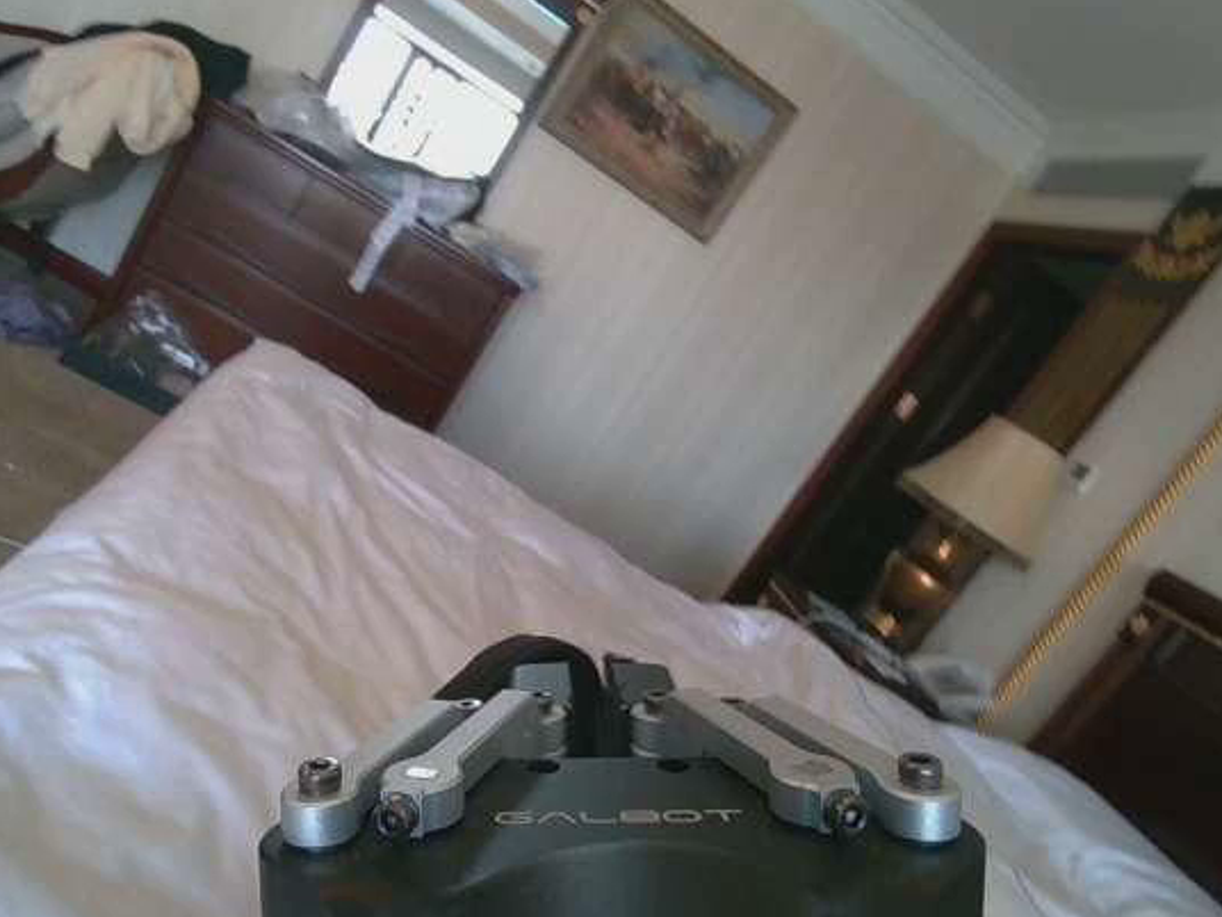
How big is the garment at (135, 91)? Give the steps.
Physical span ≈ 47.8 cm
Edges: (27, 119), (198, 76)
Apparent span = √((198 − 27)² + (119 − 76)²) = 176 px
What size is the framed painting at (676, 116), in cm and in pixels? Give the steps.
Physical span ≈ 80.7 cm
Edges: (581, 49), (752, 170)
Apparent span = √((752 − 581)² + (170 − 49)²) = 209 px
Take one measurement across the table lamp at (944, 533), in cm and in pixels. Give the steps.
Physical span ≈ 61.4 cm
Edges: (878, 582), (1057, 452)
Apparent span = √((1057 − 878)² + (582 − 452)²) = 221 px
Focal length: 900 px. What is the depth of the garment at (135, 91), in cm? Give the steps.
Distance = focal length × physical span / apparent span = 900 × 47.8 / 176 = 244.4 cm
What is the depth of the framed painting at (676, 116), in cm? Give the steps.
Distance = focal length × physical span / apparent span = 900 × 80.7 / 209 = 347.5 cm
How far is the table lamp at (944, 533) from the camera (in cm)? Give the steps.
Distance = focal length × physical span / apparent span = 900 × 61.4 / 221 = 250.0 cm
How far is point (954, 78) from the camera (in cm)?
351.6
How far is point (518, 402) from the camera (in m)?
3.72
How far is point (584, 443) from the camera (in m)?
3.81
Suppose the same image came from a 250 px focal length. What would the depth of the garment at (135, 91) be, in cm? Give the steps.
Distance = focal length × physical span / apparent span = 250 × 47.8 / 176 = 67.9 cm
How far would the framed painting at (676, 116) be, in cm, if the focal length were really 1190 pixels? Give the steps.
Distance = focal length × physical span / apparent span = 1190 × 80.7 / 209 = 459.5 cm
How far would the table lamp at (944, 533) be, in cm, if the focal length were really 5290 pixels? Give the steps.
Distance = focal length × physical span / apparent span = 5290 × 61.4 / 221 = 1469.7 cm
